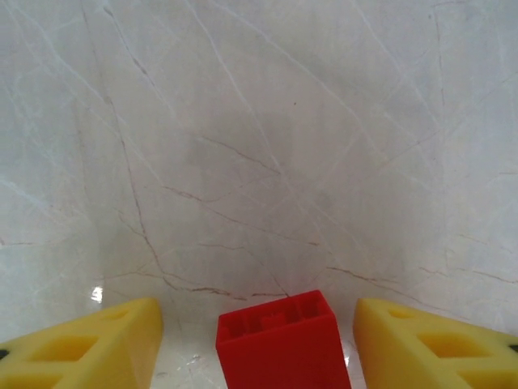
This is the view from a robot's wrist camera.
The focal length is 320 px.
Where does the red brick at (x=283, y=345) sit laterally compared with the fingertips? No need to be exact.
right by 6 mm
